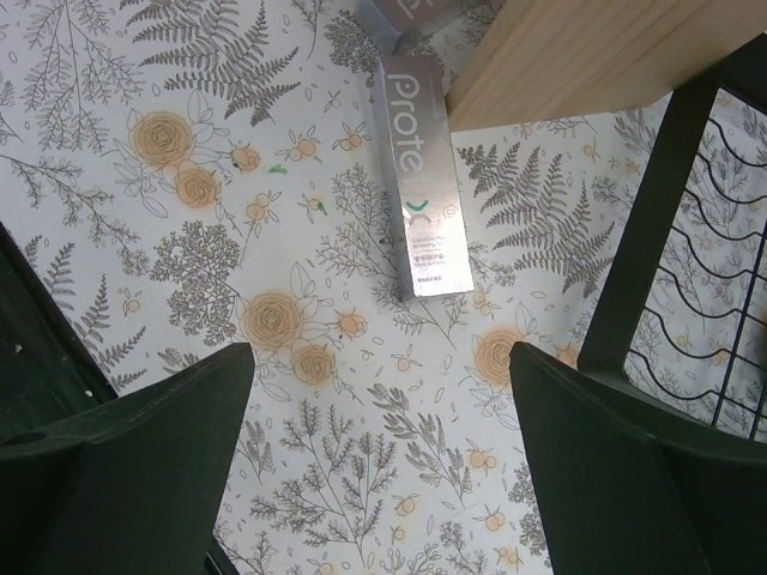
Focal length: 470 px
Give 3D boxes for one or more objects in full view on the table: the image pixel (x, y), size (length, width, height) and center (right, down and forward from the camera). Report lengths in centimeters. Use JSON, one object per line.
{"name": "silver Protex box", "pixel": [414, 139], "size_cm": [16.6, 4.6, 3.8], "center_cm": [2.3, -7.5, 33.7]}

